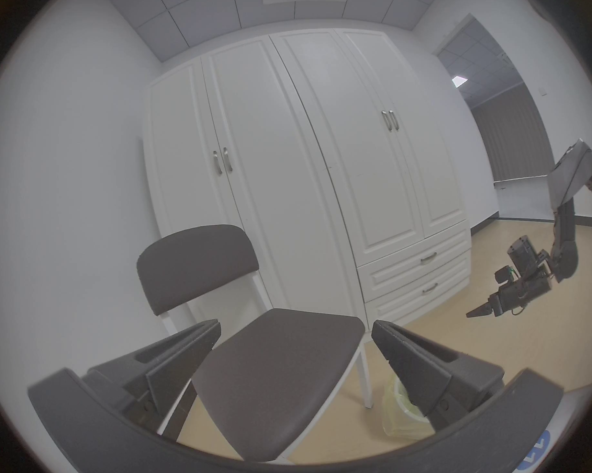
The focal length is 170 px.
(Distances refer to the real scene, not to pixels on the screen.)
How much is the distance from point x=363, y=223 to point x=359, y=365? I get 53.2cm.
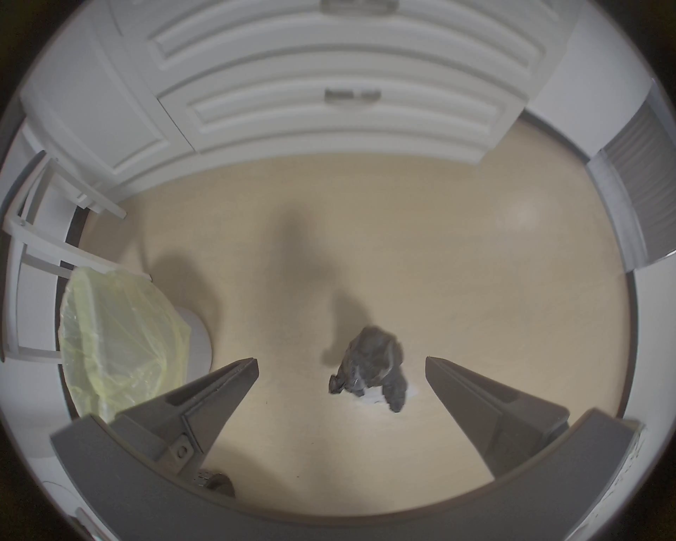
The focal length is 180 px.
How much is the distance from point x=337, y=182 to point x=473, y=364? I get 49.6cm.
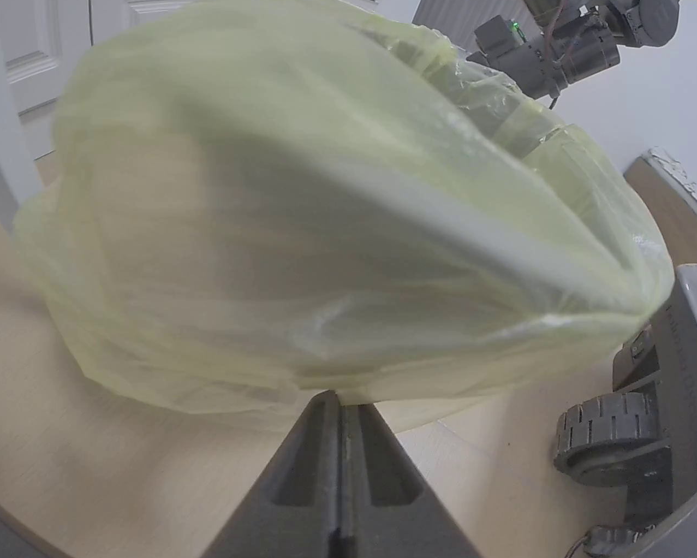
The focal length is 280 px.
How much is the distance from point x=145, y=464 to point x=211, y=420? I get 6.4cm.
